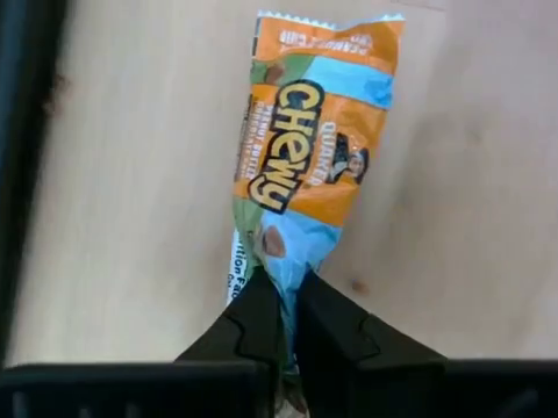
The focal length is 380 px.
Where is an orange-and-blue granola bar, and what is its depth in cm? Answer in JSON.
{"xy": [316, 127], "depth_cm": 8.9}
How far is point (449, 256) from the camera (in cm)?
10.5
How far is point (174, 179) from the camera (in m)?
0.112
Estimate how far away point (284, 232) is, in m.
0.092
